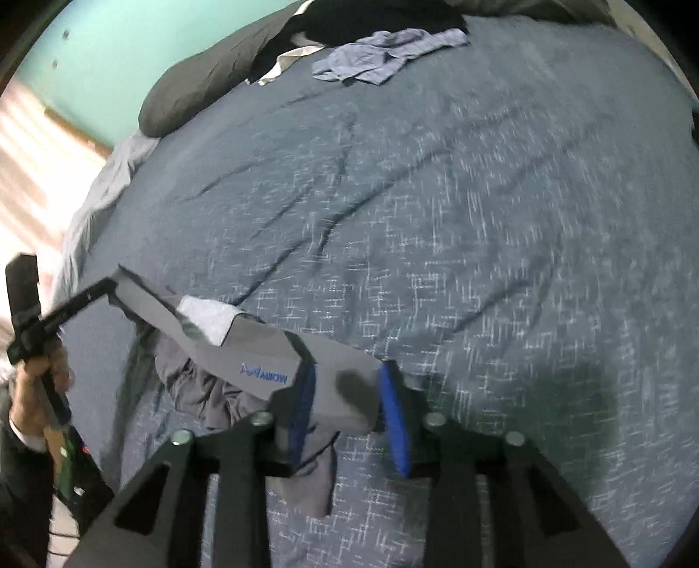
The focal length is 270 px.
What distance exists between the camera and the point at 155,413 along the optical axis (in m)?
0.241

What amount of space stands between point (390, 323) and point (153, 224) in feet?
1.666

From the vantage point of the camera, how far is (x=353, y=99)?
30.5 centimetres

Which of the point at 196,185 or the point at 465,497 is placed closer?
the point at 465,497

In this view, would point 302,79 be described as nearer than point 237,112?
Yes

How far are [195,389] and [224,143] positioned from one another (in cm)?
45.5

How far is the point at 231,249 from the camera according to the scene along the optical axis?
0.268m

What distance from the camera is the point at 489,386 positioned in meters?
0.137

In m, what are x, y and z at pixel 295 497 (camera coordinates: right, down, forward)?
(-0.036, 0.135, 0.148)

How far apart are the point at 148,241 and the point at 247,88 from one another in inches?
21.83

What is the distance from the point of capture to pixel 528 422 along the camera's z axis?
11.7 cm

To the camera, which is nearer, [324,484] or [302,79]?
[324,484]

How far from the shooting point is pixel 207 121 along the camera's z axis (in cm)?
59.2

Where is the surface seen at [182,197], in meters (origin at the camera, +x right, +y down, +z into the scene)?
(-0.298, -0.188, 0.395)

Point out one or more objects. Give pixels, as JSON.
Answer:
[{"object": "crumpled blue checked garment", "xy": [384, 53]}]

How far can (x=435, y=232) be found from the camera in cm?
18.2

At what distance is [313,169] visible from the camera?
262mm

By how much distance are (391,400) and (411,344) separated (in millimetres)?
77
